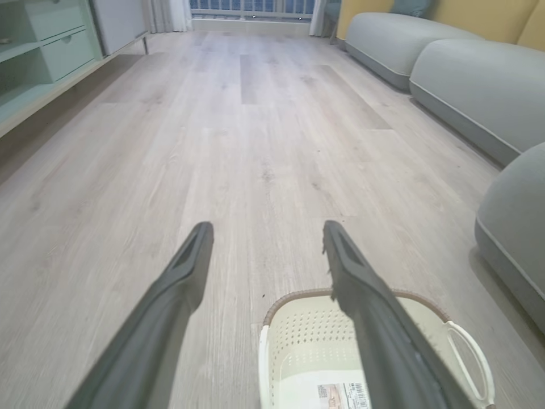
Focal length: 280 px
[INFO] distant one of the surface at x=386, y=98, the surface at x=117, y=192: the surface at x=386, y=98
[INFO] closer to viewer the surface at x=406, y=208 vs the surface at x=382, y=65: the surface at x=406, y=208
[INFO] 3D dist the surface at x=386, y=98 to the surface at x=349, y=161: 36 inches
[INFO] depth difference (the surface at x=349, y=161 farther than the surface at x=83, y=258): 17 inches
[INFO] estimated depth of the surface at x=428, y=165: 44 inches
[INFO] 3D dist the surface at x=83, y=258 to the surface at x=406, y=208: 37 inches
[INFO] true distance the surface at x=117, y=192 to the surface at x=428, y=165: 46 inches
